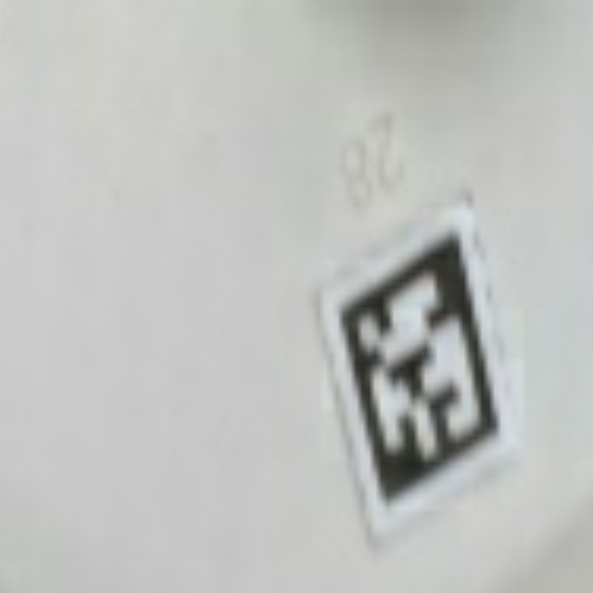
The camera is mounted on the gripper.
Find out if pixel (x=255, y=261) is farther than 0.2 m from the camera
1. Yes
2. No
2
